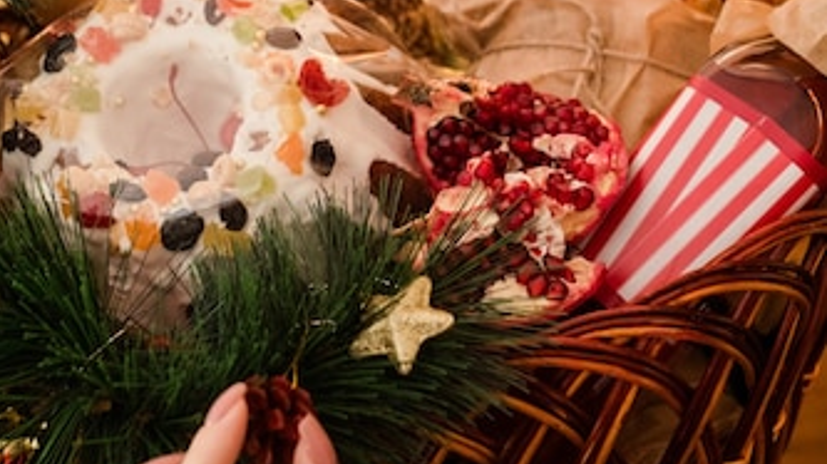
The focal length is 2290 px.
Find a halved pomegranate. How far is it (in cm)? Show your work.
Pixel: (520, 179)
Endpoints: (443, 80), (597, 281)
Size in pixels = sqrt((597 - 443)^2 + (281 - 80)^2) = 253 px
Physical size: about 11.0 cm
Depth = focal length * physical size / size in pixels = 2290 * 11.0 / 253 = 99.6 cm
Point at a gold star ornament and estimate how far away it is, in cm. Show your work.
Pixel: (401, 326)
Endpoints: (353, 356), (430, 301)
Size in pixels = sqrt((430 - 353)^2 + (356 - 301)^2) = 95 px
Physical size: about 3.4 cm
Depth = focal length * physical size / size in pixels = 2290 * 3.4 / 95 = 82.0 cm
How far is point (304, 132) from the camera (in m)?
0.972
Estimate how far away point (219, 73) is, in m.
1.008
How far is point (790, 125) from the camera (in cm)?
98.2
